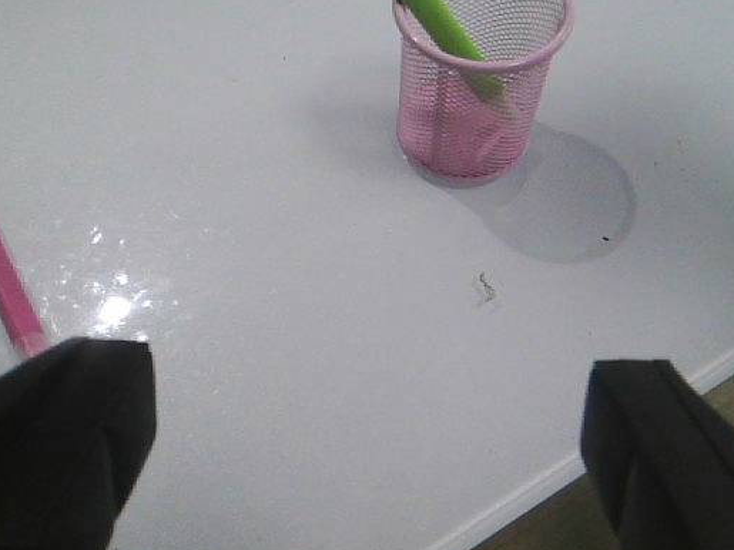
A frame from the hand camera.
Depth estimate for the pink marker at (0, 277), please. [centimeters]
36.8 cm

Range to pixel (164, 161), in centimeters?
41.8 cm

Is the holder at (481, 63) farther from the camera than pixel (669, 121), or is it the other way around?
pixel (669, 121)

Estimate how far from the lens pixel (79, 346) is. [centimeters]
10.2 cm

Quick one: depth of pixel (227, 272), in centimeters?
38.3 cm

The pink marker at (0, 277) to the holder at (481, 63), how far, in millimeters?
266 mm

